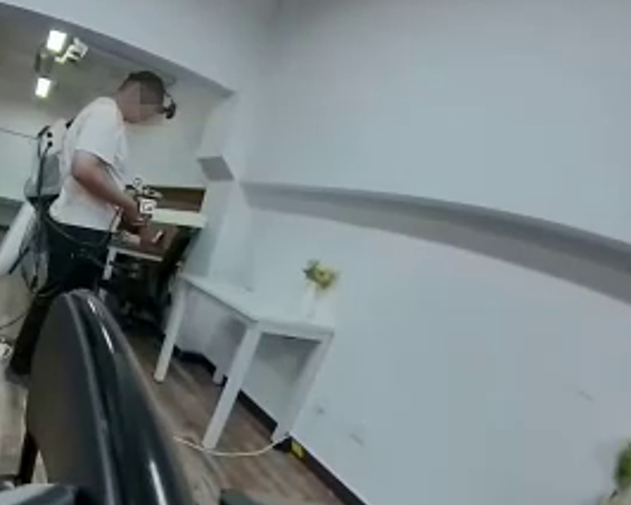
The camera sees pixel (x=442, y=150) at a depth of 1.800 m.
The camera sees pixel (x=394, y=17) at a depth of 2.105 m.
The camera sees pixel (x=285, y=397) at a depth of 2.147 m.
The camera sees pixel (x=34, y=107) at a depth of 4.360 m.
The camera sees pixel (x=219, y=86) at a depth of 2.714 m.
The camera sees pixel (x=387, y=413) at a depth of 1.756 m.
